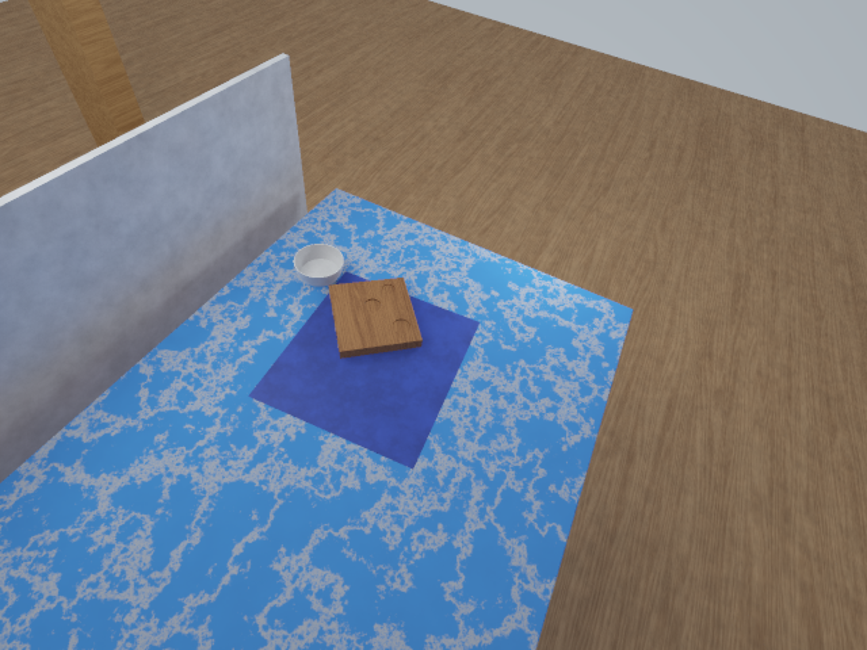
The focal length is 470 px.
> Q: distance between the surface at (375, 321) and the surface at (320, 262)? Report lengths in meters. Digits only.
0.272
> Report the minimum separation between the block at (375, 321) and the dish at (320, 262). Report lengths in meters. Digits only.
0.015
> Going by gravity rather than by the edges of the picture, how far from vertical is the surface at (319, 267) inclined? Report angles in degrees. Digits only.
90
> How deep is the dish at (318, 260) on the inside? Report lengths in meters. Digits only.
0.043
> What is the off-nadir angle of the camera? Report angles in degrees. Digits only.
39
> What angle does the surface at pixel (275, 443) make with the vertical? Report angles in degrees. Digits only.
90
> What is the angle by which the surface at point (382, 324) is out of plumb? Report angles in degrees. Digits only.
90
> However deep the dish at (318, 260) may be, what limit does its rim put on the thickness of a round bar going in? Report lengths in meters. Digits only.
0.123
